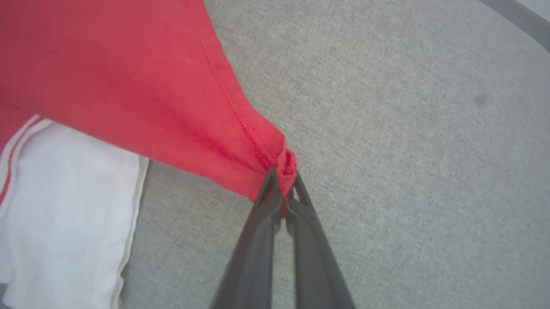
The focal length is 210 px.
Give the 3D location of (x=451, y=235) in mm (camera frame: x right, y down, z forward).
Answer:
(129, 60, 148)

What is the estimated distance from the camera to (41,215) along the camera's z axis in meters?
0.12

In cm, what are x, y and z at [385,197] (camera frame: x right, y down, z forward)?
(7.7, 3.0, 14.5)

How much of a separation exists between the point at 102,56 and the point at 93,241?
11.8cm

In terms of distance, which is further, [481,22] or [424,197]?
[481,22]

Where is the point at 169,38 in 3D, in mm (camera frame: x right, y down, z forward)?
(-71, -79, 143)

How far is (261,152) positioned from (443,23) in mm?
222

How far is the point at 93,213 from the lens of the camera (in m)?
0.12

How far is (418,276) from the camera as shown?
0.458ft

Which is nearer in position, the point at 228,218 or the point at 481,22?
the point at 228,218

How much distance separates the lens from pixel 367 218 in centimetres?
14.1

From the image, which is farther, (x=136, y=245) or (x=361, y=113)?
(x=361, y=113)

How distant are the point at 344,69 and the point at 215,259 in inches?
6.28

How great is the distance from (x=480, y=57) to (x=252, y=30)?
0.22 metres

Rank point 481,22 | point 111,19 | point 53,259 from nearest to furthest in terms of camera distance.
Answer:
point 53,259 → point 111,19 → point 481,22

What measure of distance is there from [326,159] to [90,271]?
160 mm

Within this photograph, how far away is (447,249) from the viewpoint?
146 mm

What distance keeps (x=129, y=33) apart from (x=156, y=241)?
0.14m

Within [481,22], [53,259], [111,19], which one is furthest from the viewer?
[481,22]

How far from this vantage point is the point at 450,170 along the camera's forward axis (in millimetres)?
158

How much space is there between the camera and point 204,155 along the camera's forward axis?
0.438ft

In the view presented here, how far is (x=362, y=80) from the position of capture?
0.16 meters

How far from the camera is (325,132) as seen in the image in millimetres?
147
